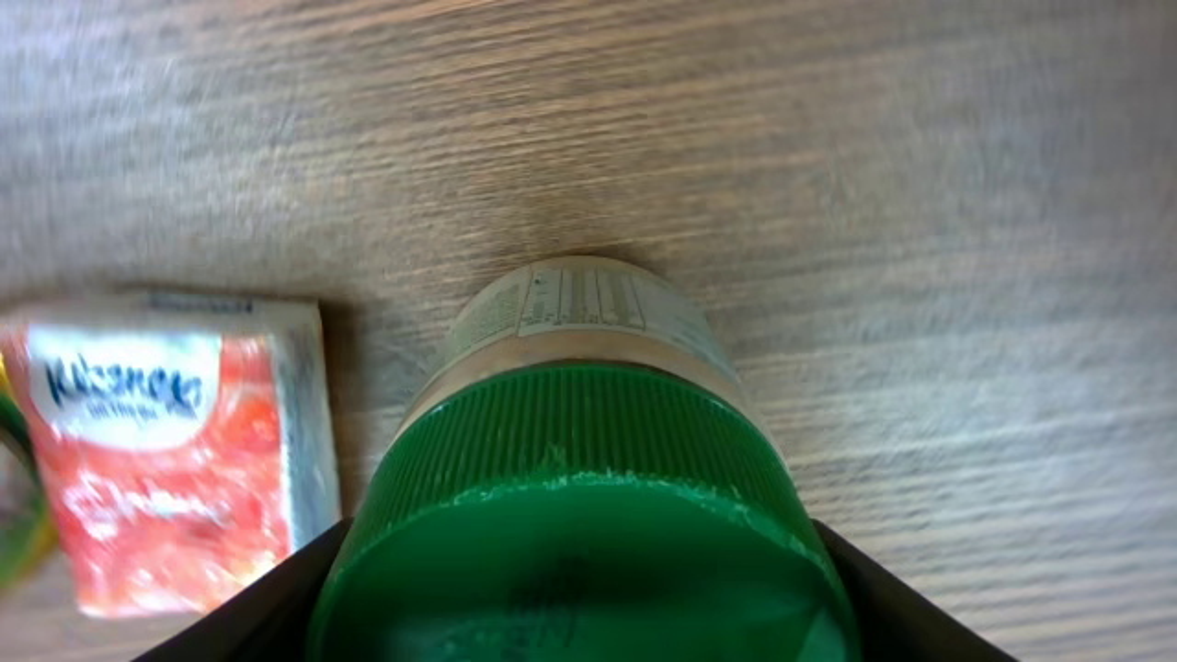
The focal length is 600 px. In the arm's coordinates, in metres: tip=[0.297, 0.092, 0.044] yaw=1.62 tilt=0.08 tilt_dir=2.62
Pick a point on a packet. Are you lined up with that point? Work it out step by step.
Packet: pixel (170, 383)
Spot straight below the gripper: (573, 388)
Error right in the picture ~ -0.079 m
Error up in the picture ~ 0.015 m
Picture right, in the arm's axes = (cos(yaw), sin(yaw)) = (cos(1.62), sin(1.62)) = (-0.049, 0.999)
Picture up, in the arm's axes = (-sin(yaw), cos(yaw)) = (-0.999, -0.049)
Move = error right * picture right + error up * picture up = -0.079 * (-0.049, 0.999) + 0.015 * (-0.999, -0.049) = (-0.011, -0.080) m
Target = tip + move = (0.297, 0.092) + (-0.011, -0.080) = (0.286, 0.012) m
Length of the move = sqrt((-0.011)**2 + (-0.080)**2) = 0.081 m
Lined up (within 0.02 m)? 0.081 >= 0.02, so no
